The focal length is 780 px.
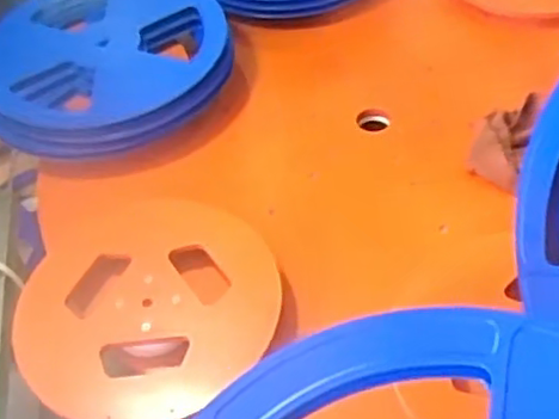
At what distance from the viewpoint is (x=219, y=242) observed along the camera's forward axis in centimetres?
86.6

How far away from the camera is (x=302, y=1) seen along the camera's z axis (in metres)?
1.119

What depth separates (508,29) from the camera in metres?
1.097

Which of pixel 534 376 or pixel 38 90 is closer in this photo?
pixel 534 376

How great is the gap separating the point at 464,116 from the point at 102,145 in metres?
0.479

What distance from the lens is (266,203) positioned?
0.929 m

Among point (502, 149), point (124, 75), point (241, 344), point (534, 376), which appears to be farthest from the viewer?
point (124, 75)

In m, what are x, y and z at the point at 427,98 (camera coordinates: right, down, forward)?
(0.200, -0.151, 1.061)

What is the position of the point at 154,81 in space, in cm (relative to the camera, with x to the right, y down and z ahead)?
(-15.8, -16.2, 99.6)

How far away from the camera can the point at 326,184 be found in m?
0.965

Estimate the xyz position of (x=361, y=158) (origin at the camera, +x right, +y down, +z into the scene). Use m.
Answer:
(0.105, -0.066, 1.000)

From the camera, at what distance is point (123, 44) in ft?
3.438

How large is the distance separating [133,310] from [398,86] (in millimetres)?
488

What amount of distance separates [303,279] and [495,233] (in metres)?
0.210

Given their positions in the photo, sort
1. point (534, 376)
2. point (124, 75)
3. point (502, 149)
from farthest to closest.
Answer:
1. point (124, 75)
2. point (502, 149)
3. point (534, 376)

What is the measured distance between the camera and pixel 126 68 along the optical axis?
1.011m

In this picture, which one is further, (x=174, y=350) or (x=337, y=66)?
(x=337, y=66)

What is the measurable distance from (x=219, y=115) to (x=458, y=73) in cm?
33.7

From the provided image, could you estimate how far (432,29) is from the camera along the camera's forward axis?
112.3 cm

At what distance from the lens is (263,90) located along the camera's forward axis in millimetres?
1042

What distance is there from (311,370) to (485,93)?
767mm

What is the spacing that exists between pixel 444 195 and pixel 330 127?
17.5 centimetres

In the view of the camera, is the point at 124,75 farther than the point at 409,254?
Yes
